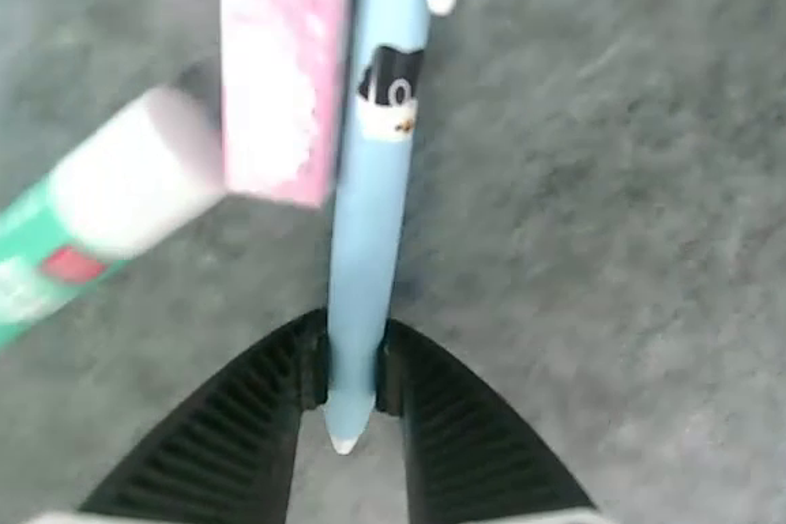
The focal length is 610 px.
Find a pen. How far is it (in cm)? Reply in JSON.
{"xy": [378, 155], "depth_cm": 9.0}
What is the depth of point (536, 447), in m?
0.091
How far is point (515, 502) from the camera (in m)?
0.082
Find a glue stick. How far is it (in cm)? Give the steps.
Location: (81, 238)
Opposite edges: (31, 186), (95, 279)
Apparent size = √((95 − 31)² + (279 − 186)²) = 113 px
Actual size ≈ 1.8 cm
Depth = focal length × actual size ÷ apparent size = 610 × 1.8 ÷ 113 = 9.7 cm
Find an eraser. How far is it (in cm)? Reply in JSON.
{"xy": [285, 48], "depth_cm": 8.1}
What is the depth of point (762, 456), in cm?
13.2
